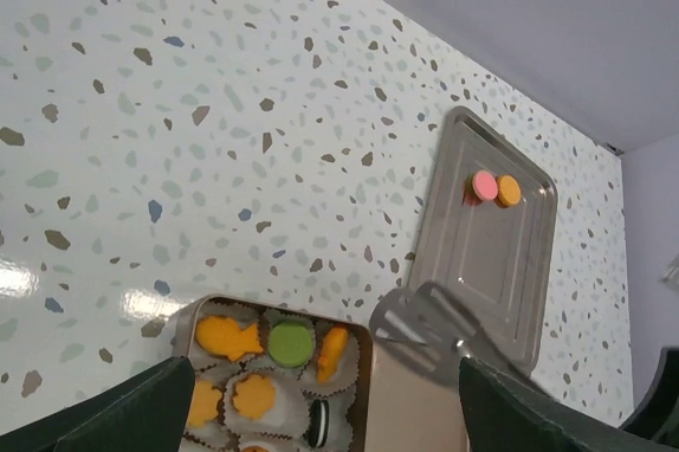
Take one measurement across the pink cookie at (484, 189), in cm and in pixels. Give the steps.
Actual size ≈ 4.6 cm
Edge pixels: (484, 170), (484, 200)
Size in pixels = 200 - 170 = 30 px
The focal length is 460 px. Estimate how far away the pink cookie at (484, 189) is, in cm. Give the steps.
Depth = focal length × actual size / size in pixels = 460 × 4.6 / 30 = 70.5 cm
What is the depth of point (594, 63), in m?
0.753
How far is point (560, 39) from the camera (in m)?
0.713
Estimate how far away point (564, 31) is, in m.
0.698
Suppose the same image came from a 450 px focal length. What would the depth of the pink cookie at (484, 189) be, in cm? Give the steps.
Depth = focal length × actual size / size in pixels = 450 × 4.6 / 30 = 69.0 cm
